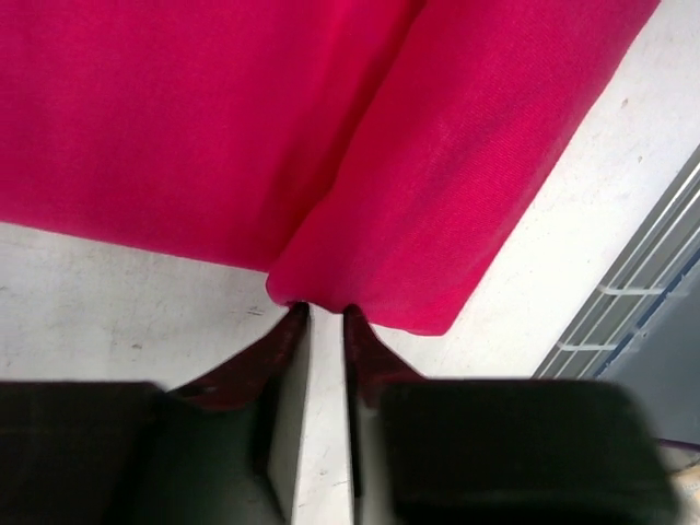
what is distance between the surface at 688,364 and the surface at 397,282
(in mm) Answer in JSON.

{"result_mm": 407}

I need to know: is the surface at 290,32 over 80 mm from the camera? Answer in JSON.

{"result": true}

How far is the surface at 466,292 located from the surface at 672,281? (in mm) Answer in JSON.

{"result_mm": 215}

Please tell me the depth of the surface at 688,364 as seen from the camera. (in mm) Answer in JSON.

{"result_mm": 398}

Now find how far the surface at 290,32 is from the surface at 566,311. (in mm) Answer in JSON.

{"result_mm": 226}

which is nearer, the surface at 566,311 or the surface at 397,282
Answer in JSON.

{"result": "surface at 397,282"}

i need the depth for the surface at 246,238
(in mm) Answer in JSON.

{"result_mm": 146}

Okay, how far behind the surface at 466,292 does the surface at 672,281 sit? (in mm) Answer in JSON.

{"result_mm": 121}

